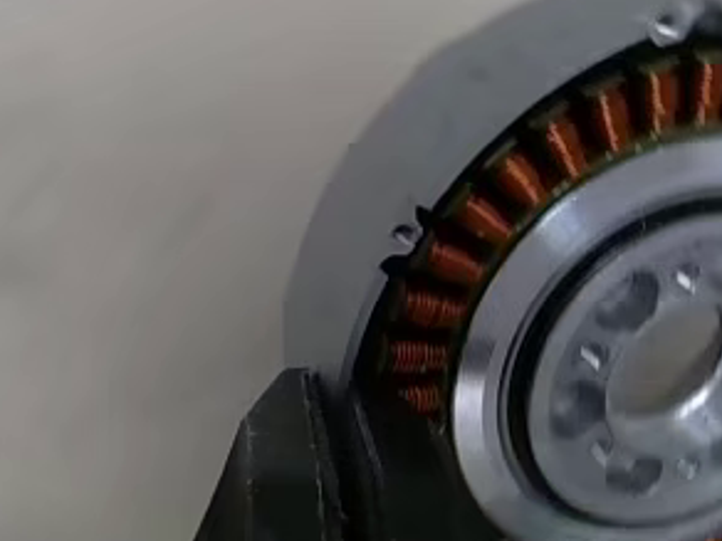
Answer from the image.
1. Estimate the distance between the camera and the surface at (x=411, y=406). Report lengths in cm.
8.9
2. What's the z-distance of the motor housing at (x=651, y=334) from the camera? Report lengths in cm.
10.4
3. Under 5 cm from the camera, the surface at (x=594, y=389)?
no
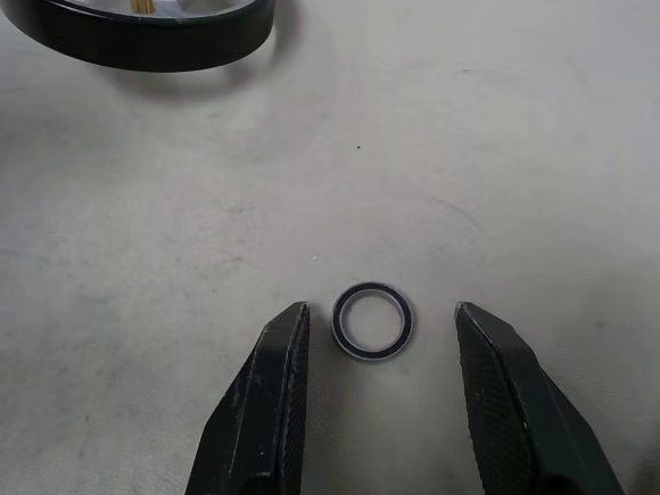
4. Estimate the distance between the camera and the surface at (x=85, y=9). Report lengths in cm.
10.6
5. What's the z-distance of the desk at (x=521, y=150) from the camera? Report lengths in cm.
13.5
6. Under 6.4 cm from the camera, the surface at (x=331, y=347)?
no
